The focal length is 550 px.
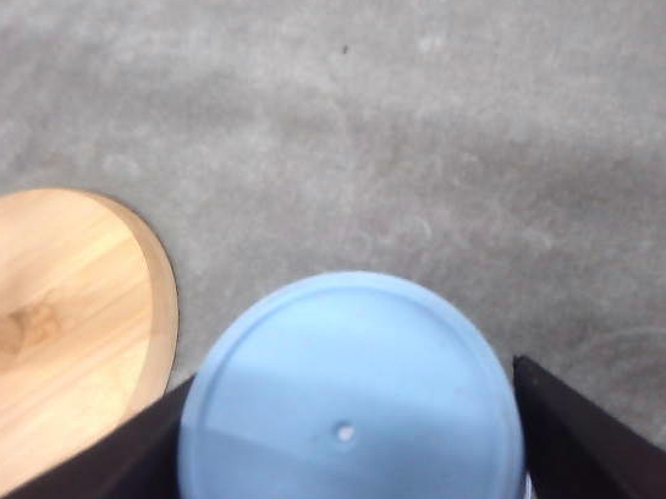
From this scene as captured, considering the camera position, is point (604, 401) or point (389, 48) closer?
point (604, 401)

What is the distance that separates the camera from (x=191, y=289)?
23.6 centimetres

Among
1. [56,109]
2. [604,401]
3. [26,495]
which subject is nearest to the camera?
[26,495]

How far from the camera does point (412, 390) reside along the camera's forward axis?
0.306ft

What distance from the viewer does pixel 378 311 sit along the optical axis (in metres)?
0.100

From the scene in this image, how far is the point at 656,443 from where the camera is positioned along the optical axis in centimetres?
17.0

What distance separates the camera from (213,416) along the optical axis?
0.097 m

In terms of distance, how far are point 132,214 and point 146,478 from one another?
0.604ft

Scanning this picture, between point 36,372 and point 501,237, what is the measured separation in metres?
0.188

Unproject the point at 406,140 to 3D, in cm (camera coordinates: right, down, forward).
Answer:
(3.1, -4.7, 23.5)

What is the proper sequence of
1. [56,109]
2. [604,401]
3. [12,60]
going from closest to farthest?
[604,401], [56,109], [12,60]

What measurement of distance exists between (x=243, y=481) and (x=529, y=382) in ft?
0.193

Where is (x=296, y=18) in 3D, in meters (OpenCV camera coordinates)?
(-0.018, -0.115, 0.278)

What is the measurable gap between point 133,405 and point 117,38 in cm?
19.9

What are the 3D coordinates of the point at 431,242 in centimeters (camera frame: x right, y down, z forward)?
(3.9, -0.3, 21.5)

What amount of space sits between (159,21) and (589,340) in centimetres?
26.4

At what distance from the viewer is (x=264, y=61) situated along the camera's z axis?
0.894 ft

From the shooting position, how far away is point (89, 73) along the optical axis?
30.1 centimetres

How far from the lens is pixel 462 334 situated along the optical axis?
97 millimetres

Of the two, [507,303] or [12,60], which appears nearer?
[507,303]

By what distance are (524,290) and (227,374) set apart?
0.436ft

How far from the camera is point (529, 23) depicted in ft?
0.790

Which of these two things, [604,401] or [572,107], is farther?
[572,107]
